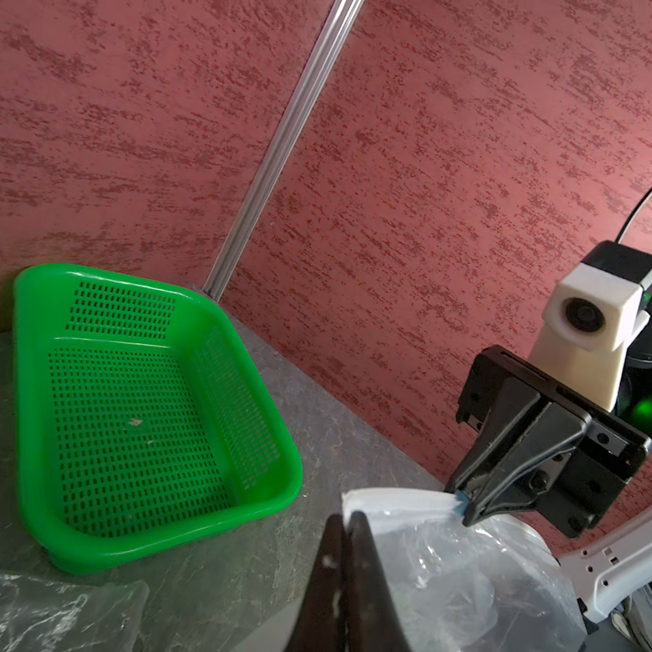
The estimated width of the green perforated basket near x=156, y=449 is 28 centimeters.
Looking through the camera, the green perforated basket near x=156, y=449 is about 46 centimeters away.
